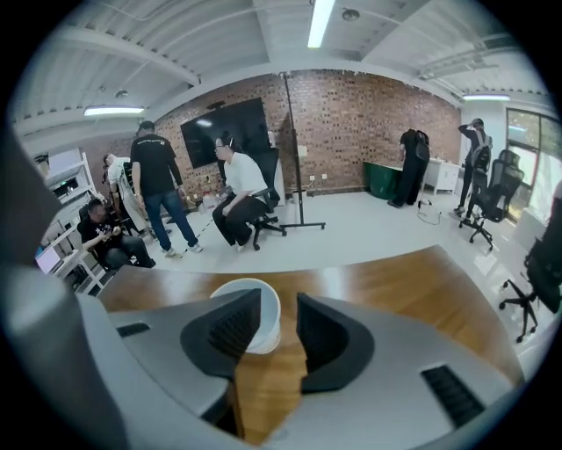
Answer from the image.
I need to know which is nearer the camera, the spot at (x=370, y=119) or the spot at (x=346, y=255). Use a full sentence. Looking at the spot at (x=370, y=119) and the spot at (x=346, y=255), the camera sits closer to the spot at (x=346, y=255).
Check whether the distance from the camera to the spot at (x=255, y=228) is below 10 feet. Yep
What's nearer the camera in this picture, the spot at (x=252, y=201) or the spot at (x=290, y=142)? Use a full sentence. Of the spot at (x=252, y=201) and the spot at (x=290, y=142), the shallower in depth is the spot at (x=252, y=201).
